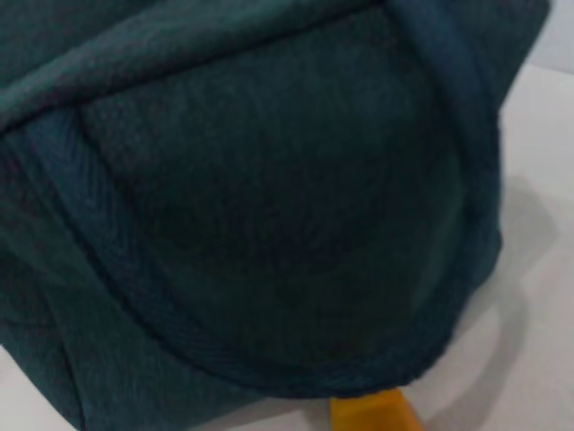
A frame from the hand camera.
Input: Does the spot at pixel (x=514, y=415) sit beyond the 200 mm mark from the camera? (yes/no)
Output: Yes.
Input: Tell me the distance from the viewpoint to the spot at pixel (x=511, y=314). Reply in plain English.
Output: 274 mm, roughly.
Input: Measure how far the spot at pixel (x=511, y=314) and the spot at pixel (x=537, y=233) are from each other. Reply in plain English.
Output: About 54 mm, straight-line.
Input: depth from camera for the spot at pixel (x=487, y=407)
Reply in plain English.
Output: Roughly 248 mm from the viewpoint.
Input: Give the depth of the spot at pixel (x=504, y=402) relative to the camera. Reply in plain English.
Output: The depth is 248 mm.
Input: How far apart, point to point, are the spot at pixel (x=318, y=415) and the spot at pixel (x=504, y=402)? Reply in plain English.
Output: Best guess: 85 mm.
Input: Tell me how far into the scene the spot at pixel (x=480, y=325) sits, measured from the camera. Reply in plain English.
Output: 274 mm or so.
